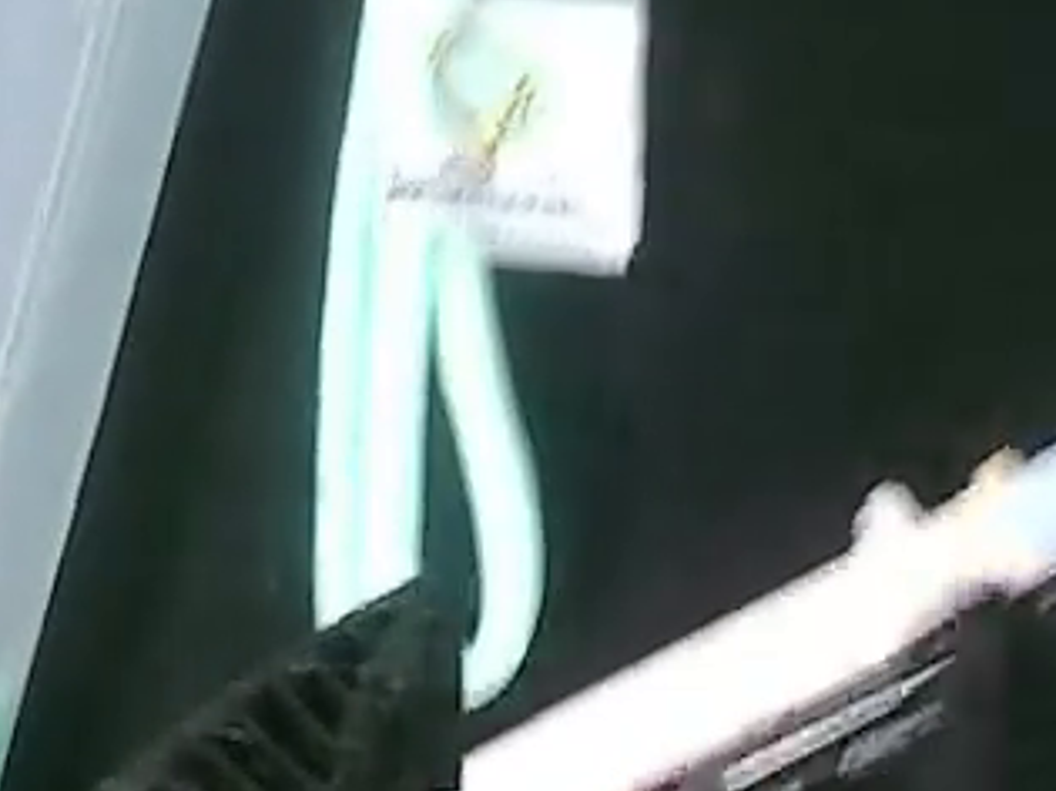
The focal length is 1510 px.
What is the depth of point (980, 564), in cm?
17.1
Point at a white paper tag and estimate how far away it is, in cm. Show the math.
Position in the image: (531, 155)
Opposite edges: (437, 117), (641, 128)
Size in pixels = sqrt((641 - 437)^2 + (128 - 117)^2) = 204 px
Physical size ≈ 2.3 cm
Distance = focal length * physical size / size in pixels = 1510 * 2.3 / 204 = 17.0 cm
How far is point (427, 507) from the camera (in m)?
0.176
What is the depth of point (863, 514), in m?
0.176
